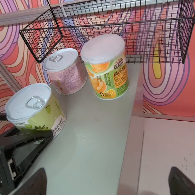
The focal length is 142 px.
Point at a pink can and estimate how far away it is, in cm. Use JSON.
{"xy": [65, 71], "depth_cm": 27.3}
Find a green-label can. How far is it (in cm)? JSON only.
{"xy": [35, 110], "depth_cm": 20.5}
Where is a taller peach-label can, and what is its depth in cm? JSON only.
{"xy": [106, 66], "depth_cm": 22.4}
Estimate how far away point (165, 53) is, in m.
0.481
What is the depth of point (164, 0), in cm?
34.2
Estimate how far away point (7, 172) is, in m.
0.175
